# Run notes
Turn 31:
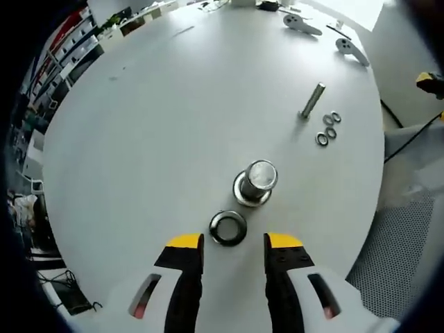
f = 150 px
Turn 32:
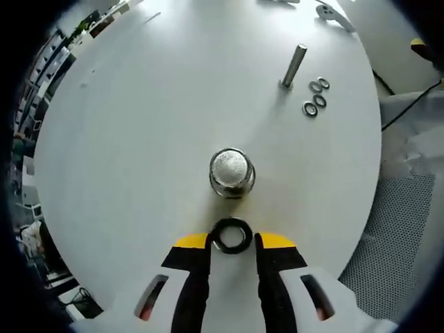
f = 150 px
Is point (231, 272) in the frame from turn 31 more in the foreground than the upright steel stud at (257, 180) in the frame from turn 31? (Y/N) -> N
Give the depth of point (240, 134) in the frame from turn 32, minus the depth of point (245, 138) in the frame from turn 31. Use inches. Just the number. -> -1.1
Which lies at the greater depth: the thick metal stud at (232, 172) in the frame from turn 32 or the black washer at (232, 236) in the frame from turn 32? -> black washer
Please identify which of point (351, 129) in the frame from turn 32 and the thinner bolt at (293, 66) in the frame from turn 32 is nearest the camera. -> thinner bolt at (293, 66) in the frame from turn 32
